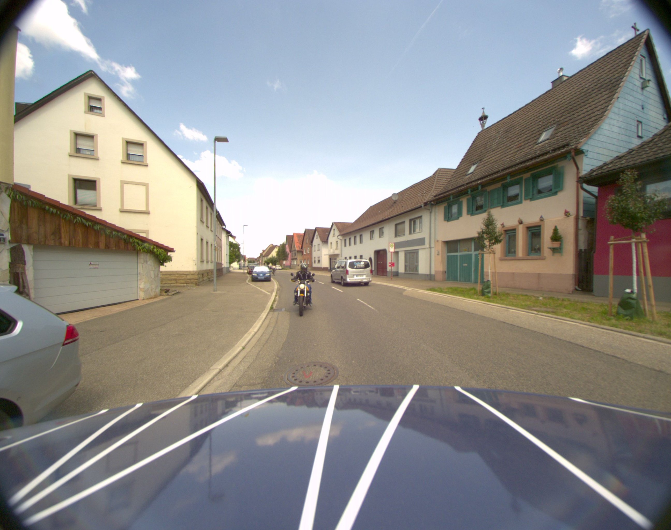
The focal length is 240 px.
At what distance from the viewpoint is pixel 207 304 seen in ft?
31.4

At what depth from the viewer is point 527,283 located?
447 inches

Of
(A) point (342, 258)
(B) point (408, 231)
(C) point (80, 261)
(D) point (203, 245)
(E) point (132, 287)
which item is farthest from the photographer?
(A) point (342, 258)

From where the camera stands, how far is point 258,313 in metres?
8.56

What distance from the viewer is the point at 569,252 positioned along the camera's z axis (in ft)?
32.2

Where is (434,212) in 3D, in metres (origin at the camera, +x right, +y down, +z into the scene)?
(7.36, -4.18, 17.85)

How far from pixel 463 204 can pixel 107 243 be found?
704 inches

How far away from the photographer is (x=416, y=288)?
13.8 m

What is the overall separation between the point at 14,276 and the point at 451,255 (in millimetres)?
19470

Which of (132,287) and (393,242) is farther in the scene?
(393,242)

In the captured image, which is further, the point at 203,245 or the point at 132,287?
the point at 203,245

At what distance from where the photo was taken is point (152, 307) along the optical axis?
8.75m

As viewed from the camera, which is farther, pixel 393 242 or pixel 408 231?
pixel 393 242

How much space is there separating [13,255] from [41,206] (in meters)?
1.37

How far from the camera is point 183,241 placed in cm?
1512

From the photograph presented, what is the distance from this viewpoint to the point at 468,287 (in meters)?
13.6

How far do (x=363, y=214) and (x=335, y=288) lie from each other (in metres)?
22.4

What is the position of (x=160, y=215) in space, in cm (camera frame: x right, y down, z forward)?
(-1091, -323, 1461)

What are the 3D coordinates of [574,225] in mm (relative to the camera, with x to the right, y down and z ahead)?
(9718, -1729, 9633)

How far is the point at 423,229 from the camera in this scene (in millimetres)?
19019

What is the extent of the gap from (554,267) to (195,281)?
1945 centimetres

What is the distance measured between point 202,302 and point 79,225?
4514 mm

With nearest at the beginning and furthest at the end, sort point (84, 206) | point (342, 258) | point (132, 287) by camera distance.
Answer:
point (132, 287) → point (84, 206) → point (342, 258)
